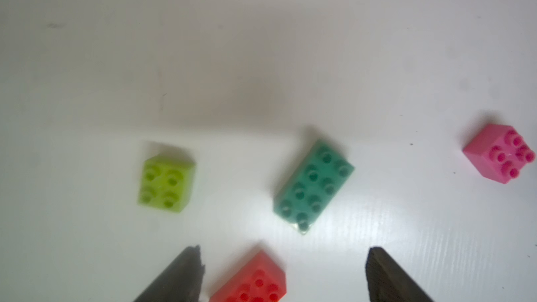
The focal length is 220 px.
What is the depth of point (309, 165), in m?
0.165
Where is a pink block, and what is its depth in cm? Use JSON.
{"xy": [498, 153], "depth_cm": 16.9}
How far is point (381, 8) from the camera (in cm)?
17.2
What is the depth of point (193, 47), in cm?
17.0
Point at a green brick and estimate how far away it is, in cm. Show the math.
Pixel: (317, 180)
Opposite edges: (287, 221), (337, 153)
Span in the image = sqrt((337 - 287)**2 + (221 - 153)**2) = 84 px
Physical span ~ 6.1 cm
Depth = focal length * physical span / span in the image = 220 * 6.1 / 84 = 16.0 cm
